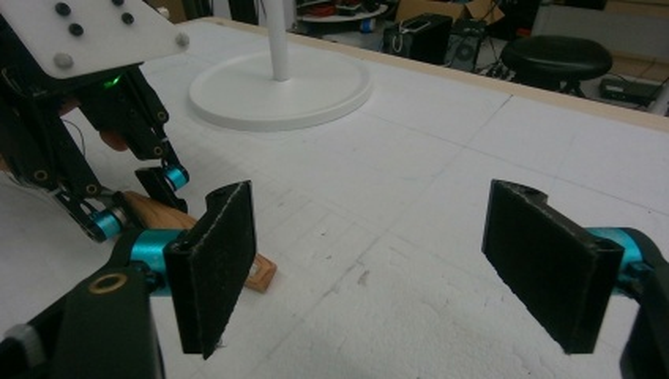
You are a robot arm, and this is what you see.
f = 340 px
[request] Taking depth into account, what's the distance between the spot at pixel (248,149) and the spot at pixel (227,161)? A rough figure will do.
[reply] 24 millimeters or so.
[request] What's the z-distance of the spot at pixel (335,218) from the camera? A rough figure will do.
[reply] Somewhere near 229 millimeters.
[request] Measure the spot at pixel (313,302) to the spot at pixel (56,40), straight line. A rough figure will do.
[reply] approx 160 millimeters
